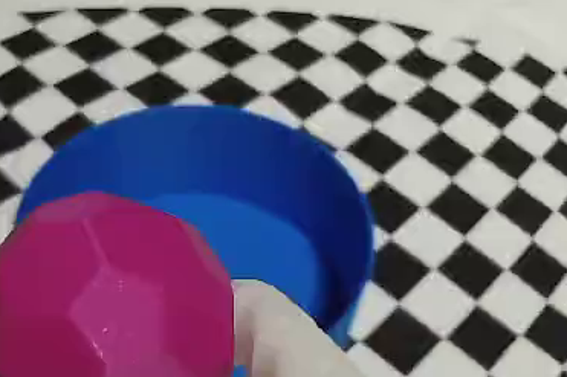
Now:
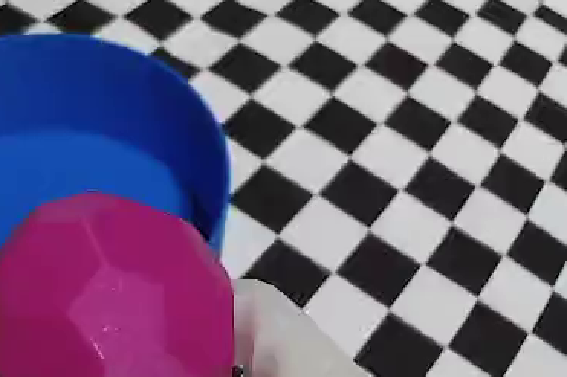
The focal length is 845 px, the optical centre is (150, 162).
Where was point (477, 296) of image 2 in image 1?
[562, 365]
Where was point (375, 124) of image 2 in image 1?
[487, 209]
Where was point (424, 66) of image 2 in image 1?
[532, 159]
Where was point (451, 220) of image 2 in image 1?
[546, 298]
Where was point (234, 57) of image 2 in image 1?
[368, 140]
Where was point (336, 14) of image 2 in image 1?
[459, 106]
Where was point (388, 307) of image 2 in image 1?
[491, 373]
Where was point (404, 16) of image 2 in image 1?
[517, 111]
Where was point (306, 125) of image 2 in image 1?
[429, 207]
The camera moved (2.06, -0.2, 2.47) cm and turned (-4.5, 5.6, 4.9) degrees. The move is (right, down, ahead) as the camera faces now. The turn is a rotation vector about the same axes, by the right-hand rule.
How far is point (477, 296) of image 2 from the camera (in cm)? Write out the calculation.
Match in image 1: (562, 365)
Lens distortion: too large to triangulate
Depth by eye ~ 22.8 cm
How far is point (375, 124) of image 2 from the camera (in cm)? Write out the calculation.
Match in image 1: (487, 209)
Lens distortion: too large to triangulate
Depth by eye ~ 27.3 cm
